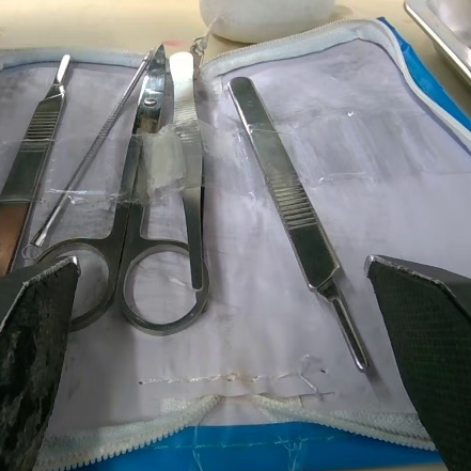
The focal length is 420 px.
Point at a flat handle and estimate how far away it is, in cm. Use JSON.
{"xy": [289, 204], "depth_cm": 11.9}
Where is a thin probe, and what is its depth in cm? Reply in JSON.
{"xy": [92, 151], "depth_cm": 13.8}
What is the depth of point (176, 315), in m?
0.099
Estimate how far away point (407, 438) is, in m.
0.081
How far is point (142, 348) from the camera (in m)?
0.094
